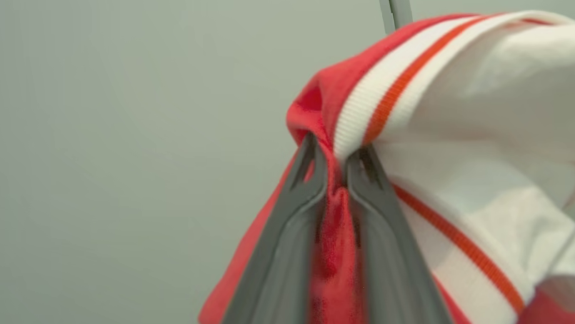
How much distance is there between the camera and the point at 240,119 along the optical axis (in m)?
0.546

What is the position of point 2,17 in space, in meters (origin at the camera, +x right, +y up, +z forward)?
(-0.301, 0.152, 0.370)

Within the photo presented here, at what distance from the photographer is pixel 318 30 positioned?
582 mm

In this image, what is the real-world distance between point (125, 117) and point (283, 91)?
23.8 cm

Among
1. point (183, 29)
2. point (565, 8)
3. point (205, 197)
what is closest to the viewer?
point (183, 29)

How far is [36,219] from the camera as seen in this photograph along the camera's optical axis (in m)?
0.442

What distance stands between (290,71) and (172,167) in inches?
9.33

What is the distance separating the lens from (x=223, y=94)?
523 mm

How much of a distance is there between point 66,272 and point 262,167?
0.955ft

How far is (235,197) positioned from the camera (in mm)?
574

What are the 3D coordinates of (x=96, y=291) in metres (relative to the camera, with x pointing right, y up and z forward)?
(-0.250, -0.168, 0.499)

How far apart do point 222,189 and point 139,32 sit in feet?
0.829

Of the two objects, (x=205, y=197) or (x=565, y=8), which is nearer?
(x=205, y=197)

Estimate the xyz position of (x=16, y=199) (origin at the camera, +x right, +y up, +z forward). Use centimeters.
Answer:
(-30.8, -4.2, 42.6)

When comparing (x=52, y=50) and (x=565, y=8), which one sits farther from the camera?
(x=565, y=8)

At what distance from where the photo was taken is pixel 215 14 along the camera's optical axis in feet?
1.595

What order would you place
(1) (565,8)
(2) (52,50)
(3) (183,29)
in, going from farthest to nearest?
(1) (565,8) > (3) (183,29) > (2) (52,50)

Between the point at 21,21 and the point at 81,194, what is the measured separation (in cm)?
21.1

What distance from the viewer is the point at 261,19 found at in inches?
20.62

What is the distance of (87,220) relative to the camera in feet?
1.549

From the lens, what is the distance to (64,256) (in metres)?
0.469

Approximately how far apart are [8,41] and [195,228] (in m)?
0.328

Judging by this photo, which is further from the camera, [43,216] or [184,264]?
[184,264]
